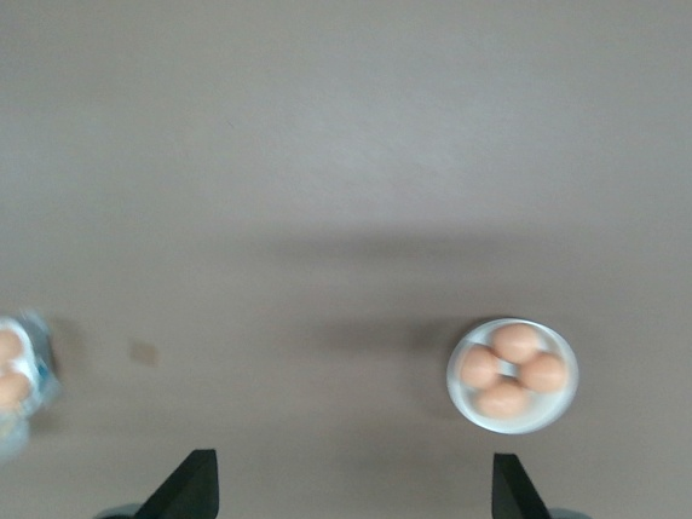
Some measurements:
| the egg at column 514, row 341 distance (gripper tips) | 12.2 inches |
